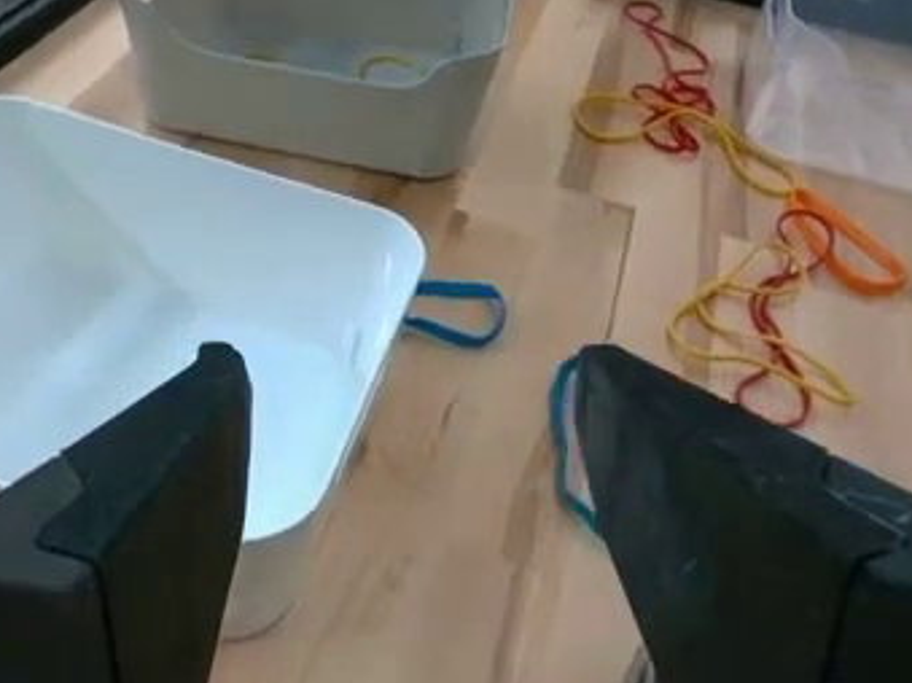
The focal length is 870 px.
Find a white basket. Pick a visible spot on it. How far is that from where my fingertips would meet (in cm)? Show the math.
Where the fingertips would meet: pixel (419, 381), depth: about 11.0 cm
White basket: pixel (310, 36), depth: about 54.9 cm
Forward = object depth - fingertip depth = 54.9 - 11.0 = 43.9 cm
Right of the fingertips: about -2.7 cm
Down from the fingertips: about -14.0 cm
Distance = sqrt(forward^2 + right^2 + down^2) = sqrt(43.9^2 + (-2.7)^2 + (-14.0)^2) = 46.2 cm
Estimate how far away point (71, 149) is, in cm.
34.7
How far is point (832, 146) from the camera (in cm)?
49.0
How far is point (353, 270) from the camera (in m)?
0.330
